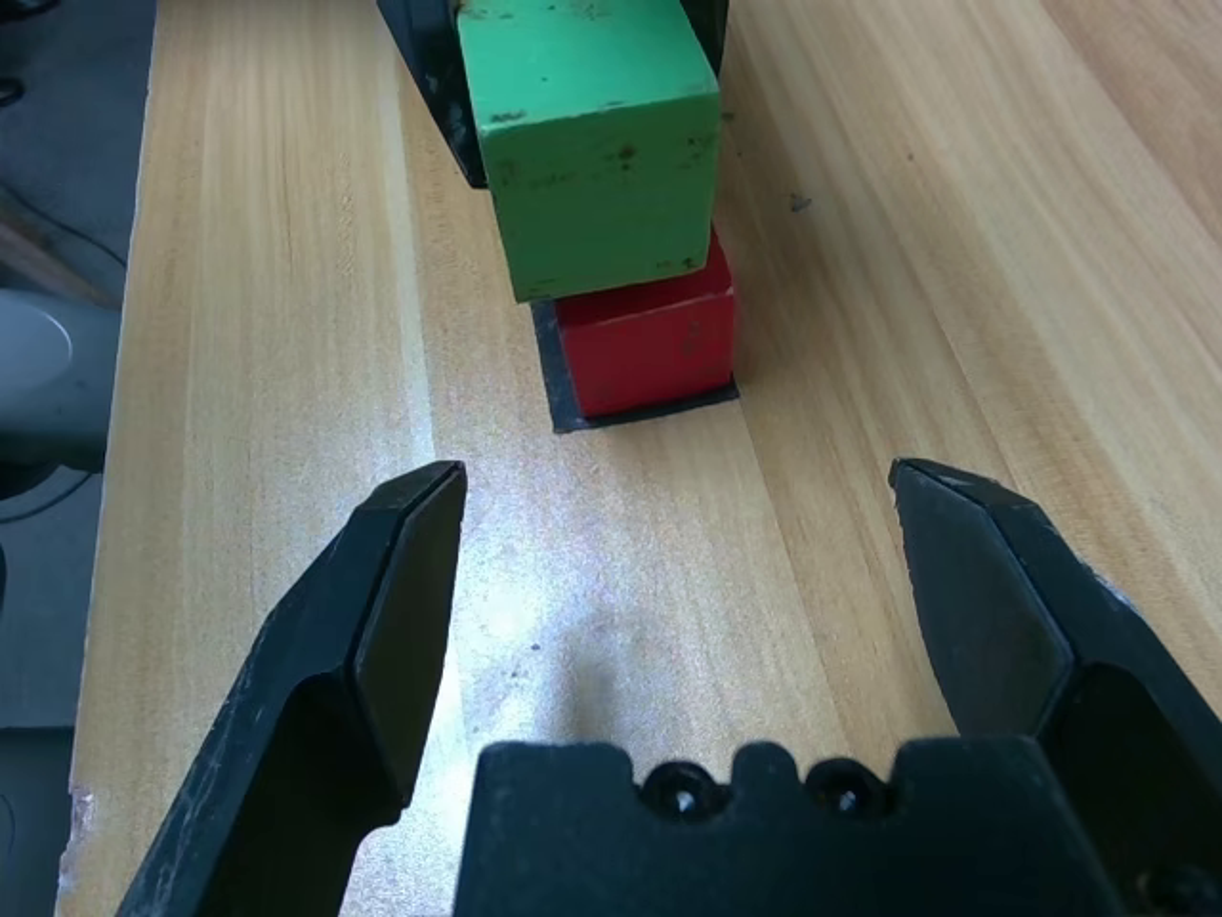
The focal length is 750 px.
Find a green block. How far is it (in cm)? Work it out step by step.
Pixel: (596, 100)
Edge pixels: (484, 153), (719, 112)
Span in pixels = sqrt((719 - 484)**2 + (153 - 112)**2) = 239 px
Physical span ~ 4.0 cm
Distance from the camera = focal length * physical span / span in pixels = 750 * 4.0 / 239 = 12.6 cm
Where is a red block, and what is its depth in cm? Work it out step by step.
Pixel: (646, 344)
Edge pixels: (568, 360), (734, 304)
Span in pixels = sqrt((734 - 568)**2 + (360 - 304)**2) = 175 px
Physical span ~ 4.0 cm
Distance from the camera = focal length * physical span / span in pixels = 750 * 4.0 / 175 = 17.1 cm
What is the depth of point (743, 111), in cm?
24.5
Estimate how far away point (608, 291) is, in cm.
16.8
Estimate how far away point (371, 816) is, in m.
0.09
